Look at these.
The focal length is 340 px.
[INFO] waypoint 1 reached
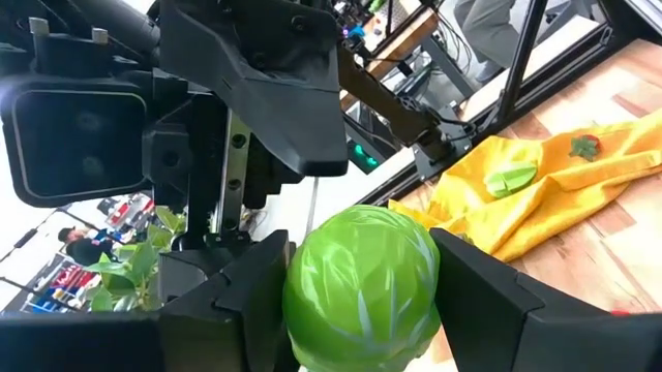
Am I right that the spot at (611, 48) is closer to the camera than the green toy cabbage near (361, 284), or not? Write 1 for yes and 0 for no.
0

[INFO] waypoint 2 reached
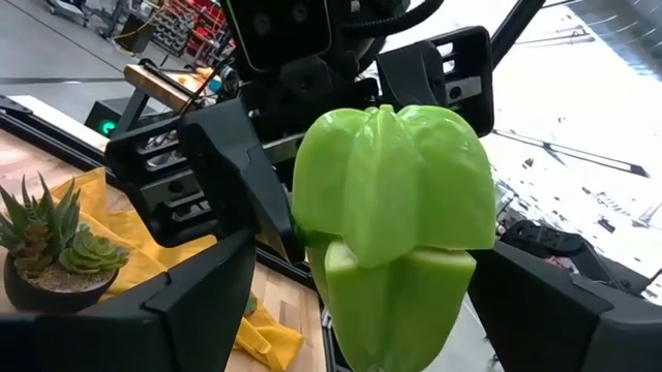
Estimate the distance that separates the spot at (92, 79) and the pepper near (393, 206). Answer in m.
4.326m

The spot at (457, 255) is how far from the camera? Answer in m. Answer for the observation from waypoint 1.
0.086m

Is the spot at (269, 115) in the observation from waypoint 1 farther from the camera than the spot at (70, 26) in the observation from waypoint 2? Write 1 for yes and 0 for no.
0

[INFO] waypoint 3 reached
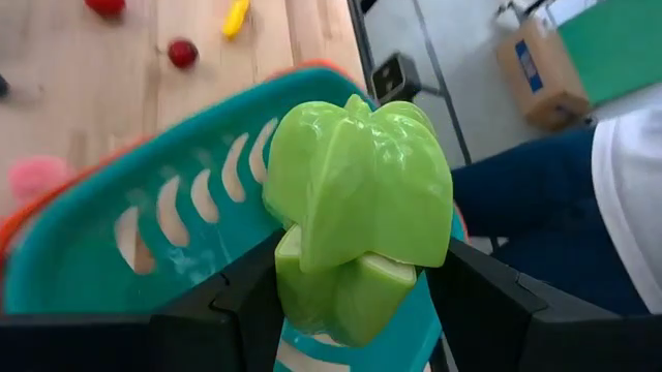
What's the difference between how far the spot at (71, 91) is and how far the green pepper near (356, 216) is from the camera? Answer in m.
0.146m

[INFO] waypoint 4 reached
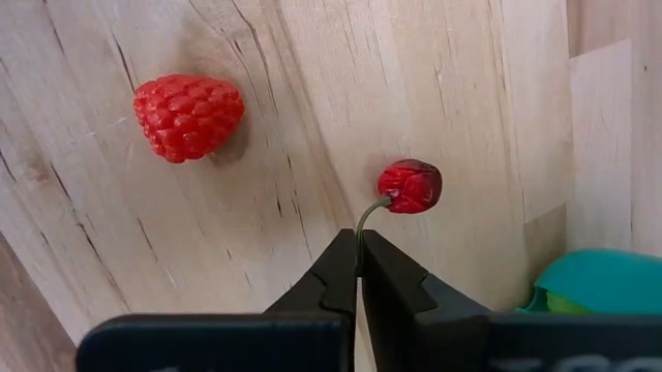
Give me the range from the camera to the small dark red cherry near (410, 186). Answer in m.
0.116m

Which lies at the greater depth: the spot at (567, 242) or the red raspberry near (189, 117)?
The spot at (567, 242)

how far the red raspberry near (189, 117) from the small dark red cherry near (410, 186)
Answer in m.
0.073m

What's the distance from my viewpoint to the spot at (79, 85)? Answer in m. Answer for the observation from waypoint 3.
0.228m

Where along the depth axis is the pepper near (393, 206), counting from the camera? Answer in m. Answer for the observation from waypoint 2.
0.071m

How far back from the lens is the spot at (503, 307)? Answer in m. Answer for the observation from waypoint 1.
0.067m

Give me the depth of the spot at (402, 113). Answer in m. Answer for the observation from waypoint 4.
0.127m

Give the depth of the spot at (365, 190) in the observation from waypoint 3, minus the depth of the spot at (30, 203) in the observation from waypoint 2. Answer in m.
-0.272m

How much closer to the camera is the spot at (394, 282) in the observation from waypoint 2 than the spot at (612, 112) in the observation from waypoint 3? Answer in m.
2.612m

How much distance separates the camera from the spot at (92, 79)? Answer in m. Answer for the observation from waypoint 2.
3.421m

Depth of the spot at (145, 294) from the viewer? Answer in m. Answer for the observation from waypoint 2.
0.063m

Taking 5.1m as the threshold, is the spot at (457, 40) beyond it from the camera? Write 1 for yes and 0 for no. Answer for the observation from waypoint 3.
0

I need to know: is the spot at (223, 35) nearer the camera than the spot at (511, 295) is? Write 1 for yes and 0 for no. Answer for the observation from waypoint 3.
0

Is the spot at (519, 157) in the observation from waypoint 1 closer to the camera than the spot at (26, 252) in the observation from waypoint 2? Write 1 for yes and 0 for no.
0

